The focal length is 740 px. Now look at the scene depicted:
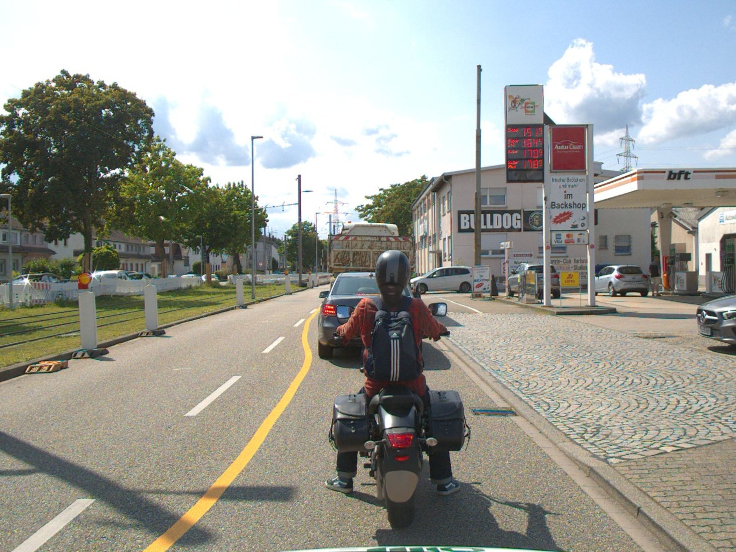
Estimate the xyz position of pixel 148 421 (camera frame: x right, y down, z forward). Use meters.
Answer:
(-2.27, 1.43, 7.74)

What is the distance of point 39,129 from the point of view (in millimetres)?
38574

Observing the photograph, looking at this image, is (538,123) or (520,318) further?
(538,123)

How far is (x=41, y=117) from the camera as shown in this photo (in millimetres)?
40058

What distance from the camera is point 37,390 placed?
10.4 meters

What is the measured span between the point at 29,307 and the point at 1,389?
79.7 feet

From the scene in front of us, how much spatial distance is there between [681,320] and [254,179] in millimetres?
27155

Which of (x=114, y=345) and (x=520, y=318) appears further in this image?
(x=520, y=318)

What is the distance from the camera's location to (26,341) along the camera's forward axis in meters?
17.9

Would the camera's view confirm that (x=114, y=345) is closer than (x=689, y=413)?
No

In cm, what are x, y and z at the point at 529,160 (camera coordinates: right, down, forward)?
(559, -378, 2546)

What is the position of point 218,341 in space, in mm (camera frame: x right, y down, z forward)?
(-3293, 1373, 16489)

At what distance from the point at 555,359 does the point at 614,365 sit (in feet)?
4.63

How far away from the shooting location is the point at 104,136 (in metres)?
38.8

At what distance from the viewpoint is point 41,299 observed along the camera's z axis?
3439 centimetres

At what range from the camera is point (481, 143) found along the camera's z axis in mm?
36783

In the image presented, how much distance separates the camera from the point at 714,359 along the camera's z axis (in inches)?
446

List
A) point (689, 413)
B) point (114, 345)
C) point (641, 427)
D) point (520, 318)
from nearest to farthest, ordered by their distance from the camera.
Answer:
point (641, 427)
point (689, 413)
point (114, 345)
point (520, 318)

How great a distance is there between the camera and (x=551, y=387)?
376 inches

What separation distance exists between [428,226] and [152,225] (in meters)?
25.0

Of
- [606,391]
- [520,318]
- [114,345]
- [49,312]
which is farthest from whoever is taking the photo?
[49,312]

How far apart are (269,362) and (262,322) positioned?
9.57m

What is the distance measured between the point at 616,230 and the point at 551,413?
5496 cm
